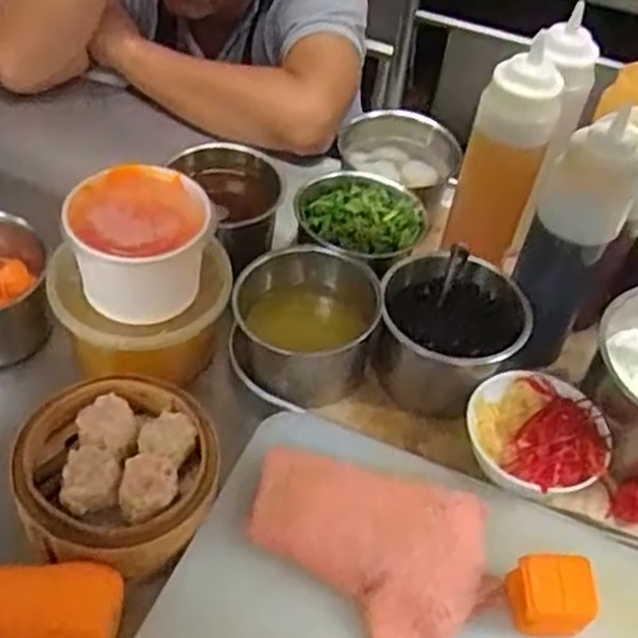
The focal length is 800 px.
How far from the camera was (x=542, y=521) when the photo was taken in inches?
24.16

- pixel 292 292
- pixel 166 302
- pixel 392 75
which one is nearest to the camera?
pixel 166 302

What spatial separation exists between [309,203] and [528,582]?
387mm

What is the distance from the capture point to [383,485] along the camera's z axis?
59.6cm

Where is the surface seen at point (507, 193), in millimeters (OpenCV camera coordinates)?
(173, -115, 746)

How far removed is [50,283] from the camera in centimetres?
64.7

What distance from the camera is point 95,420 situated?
1.930 ft

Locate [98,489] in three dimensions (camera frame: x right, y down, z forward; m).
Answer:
(-0.155, 0.120, 0.558)

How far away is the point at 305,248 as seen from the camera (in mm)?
703

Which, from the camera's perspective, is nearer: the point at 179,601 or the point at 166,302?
the point at 179,601

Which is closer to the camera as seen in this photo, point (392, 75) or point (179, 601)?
point (179, 601)

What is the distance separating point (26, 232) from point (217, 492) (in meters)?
0.29

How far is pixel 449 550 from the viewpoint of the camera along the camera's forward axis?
1.838 ft

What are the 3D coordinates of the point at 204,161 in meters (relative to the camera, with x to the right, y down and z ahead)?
(-0.111, -0.152, 0.777)

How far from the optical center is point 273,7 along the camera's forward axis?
1.08 meters

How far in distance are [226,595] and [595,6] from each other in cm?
139.4

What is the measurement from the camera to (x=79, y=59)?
0.94m

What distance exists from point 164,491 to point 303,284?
0.787 feet

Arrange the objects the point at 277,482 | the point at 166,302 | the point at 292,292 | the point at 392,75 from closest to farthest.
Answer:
the point at 277,482, the point at 166,302, the point at 292,292, the point at 392,75

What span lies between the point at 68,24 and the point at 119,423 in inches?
21.59

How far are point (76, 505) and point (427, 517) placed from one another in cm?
24.8

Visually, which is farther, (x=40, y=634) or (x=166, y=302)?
(x=166, y=302)

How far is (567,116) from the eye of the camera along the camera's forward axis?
0.73 m
